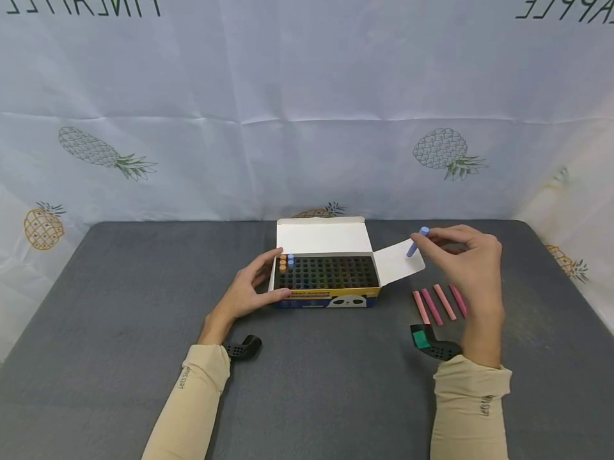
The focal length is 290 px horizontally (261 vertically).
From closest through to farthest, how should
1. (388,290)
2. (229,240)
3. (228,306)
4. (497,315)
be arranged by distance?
(497,315)
(228,306)
(388,290)
(229,240)

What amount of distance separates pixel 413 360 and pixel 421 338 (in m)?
0.12

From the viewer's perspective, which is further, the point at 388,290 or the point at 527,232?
the point at 527,232

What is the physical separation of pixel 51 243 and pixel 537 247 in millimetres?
1082

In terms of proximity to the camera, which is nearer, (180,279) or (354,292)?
(354,292)

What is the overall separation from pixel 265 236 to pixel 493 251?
42.5cm

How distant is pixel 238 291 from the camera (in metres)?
0.49

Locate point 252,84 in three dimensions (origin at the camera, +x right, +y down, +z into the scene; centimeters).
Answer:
(-7.7, -22.8, 41.0)

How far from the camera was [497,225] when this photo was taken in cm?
70.4

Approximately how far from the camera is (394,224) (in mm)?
690

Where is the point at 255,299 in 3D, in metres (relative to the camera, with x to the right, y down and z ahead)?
(-0.083, 0.126, 0.472)

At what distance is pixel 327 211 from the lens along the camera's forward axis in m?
0.65

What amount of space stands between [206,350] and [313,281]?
20.2 cm

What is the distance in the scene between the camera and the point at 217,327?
449mm

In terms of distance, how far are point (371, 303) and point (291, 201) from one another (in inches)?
10.79

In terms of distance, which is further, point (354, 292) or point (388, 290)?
point (388, 290)

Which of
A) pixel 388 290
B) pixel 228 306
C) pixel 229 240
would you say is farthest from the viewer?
pixel 229 240

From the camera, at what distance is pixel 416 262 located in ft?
1.54

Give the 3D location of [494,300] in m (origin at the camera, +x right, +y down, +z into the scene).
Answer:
(0.220, 0.092, 0.357)

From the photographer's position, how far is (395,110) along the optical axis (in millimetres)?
466

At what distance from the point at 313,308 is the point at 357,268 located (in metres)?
0.11

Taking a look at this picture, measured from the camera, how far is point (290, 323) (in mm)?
514

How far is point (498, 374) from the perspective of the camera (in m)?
0.34
